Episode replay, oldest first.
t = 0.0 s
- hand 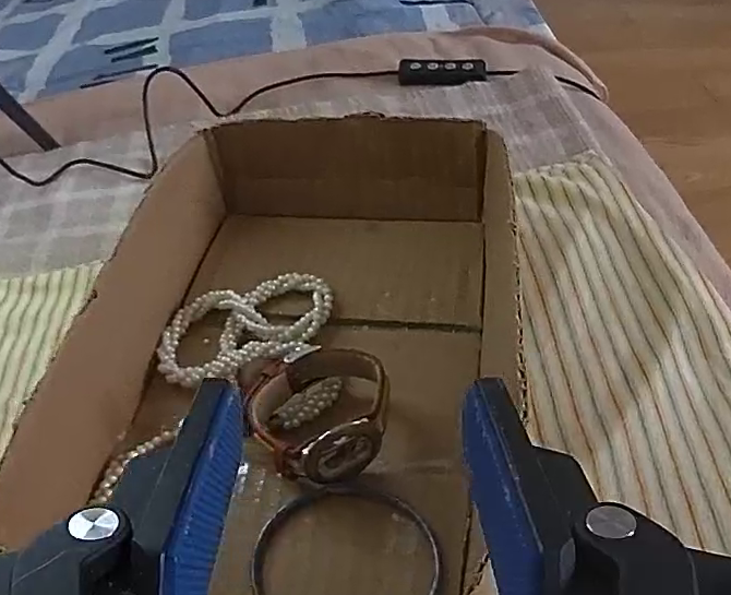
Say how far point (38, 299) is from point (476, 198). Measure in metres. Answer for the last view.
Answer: 0.259 metres
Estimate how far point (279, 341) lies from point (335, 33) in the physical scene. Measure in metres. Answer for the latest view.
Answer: 0.414 metres
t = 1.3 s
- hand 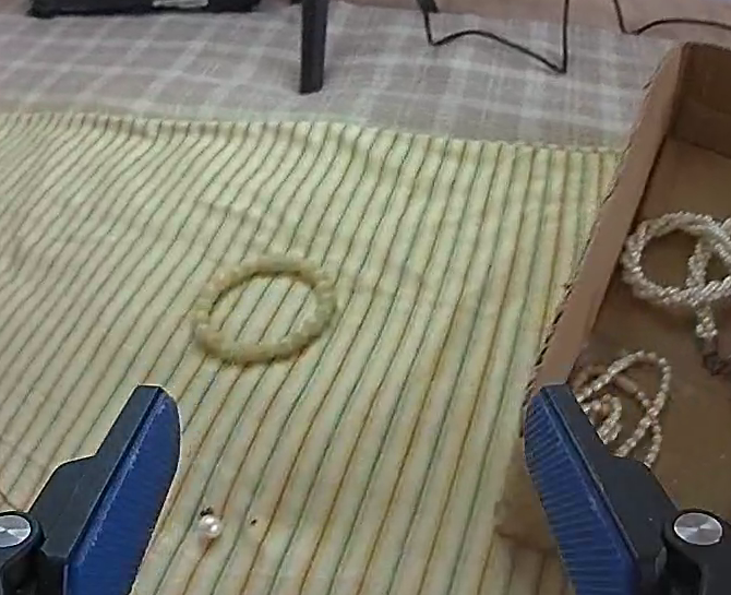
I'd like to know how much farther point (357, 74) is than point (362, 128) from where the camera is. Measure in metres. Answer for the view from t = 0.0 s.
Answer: 0.172 metres
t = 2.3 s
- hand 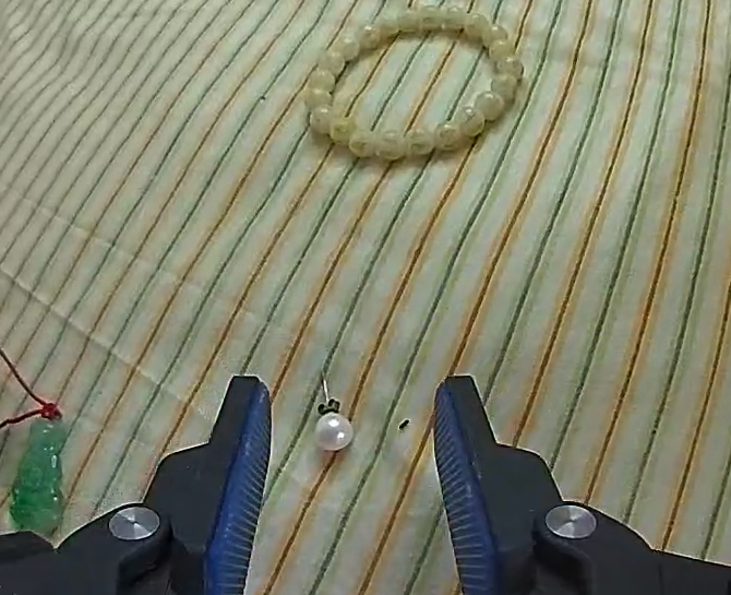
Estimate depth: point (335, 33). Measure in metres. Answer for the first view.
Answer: 0.621 metres
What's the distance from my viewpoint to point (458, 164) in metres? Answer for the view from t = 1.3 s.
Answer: 0.340 metres
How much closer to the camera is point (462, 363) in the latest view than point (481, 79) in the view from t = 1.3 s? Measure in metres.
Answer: 0.252 metres
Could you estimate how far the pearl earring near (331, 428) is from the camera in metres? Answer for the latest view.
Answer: 0.145 metres
